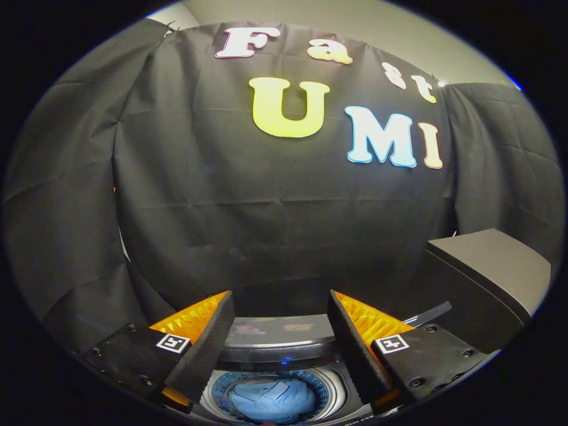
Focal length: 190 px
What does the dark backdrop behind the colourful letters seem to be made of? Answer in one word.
Fabric
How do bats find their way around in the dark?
Many bats use echolocation, making high-pitched calls and listening for the echoes.
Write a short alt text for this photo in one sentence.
A fisheye view of a two-fingered gripper above a round opening holding something blue, with colourful letters on a dark backdrop behind.
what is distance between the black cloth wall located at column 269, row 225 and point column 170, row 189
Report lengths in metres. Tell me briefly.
Close to 0.381 m.
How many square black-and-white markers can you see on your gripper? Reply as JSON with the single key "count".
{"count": 2}
